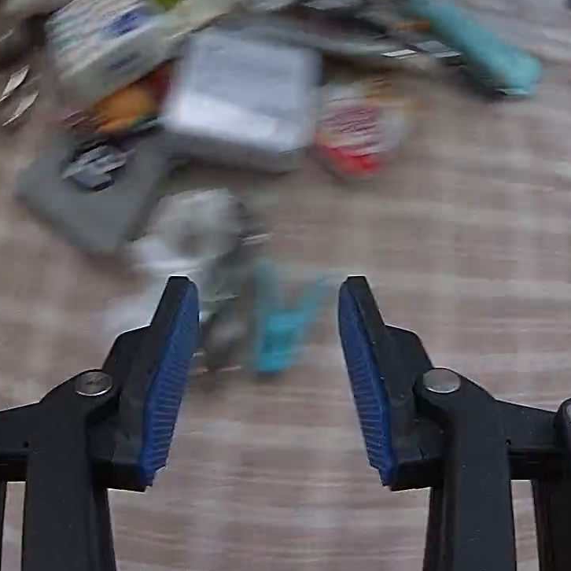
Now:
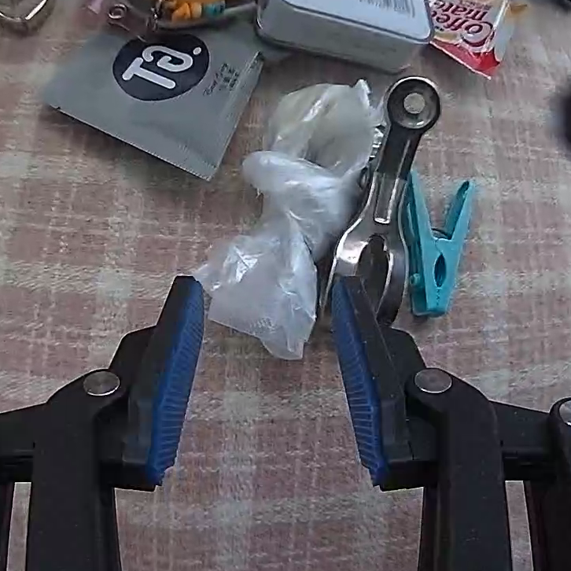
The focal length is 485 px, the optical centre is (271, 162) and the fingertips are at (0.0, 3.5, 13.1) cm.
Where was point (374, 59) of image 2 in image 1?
[258, 164]
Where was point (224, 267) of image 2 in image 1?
[126, 316]
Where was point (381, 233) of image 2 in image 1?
[229, 305]
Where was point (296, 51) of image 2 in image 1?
[194, 157]
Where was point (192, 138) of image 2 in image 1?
[110, 222]
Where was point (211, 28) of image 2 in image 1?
[139, 135]
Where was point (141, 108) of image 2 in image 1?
[79, 197]
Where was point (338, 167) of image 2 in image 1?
[197, 255]
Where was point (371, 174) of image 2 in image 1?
[223, 262]
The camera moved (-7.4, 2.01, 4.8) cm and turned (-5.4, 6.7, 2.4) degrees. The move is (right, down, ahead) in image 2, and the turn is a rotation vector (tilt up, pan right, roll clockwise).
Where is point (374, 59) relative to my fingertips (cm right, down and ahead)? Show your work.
In image 1: (258, 164)
Lens distortion: small
Corrected for the turn = (258, 164) rotated by (5.4, -6.7, -2.4) degrees = (200, 120)
Disparity in x = 200 - 374 = -174 px
Pixels from centre = 200 - 271 = -71 px
Depth = (focal length * move right - pixels from centre * move ahead) / disparity = (485 * (-7.4) - (-71) * 4.8) / (-174) = (-3589 - (-340.8)) / (-174) = -3248.2 / (-174) = 18.7 cm
Right of the camera: about 4.1 cm
Down from the camera: about -4.1 cm
From the fingertips = (right, down, depth) - fingertips = (4.1, -4.1, 18.7) - (0.0, 3.5, 13.1) = (4.1, -7.6, 5.6) cm
Would closing now pinch that exact spot? no
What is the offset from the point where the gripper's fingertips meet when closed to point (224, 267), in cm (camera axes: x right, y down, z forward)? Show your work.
In image 1: (126, 316)
Lens distortion: too large to triangulate
Estimated depth: about 14.0 cm
Right of the camera = (x - centre x) * depth / focal length = (224 - 271) * 14.0 / 485 = -1.4 cm
Down from the camera = (y - centre y) * depth / focal length = (267 - 162) * 14.0 / 485 = 3.0 cm
From the fingertips = (right, down, depth) - fingertips = (-1.4, 3.0, 14.0) - (0.0, 3.5, 13.1) = (-1.4, -0.5, 0.9) cm
Would closing now pinch that exact spot? maybe
